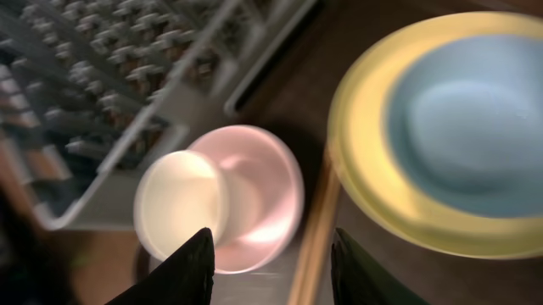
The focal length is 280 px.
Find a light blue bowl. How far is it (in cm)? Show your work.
Pixel: (464, 119)
Endpoints: (464, 39), (464, 210)
Apparent size = 210 − 39 = 171 px
True size ≈ 13.3 cm
Distance from the camera = focal length × true size / apparent size = 280 × 13.3 / 171 = 21.8 cm
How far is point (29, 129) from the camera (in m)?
0.31
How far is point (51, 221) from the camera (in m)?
0.22
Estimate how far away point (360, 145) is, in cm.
24.0
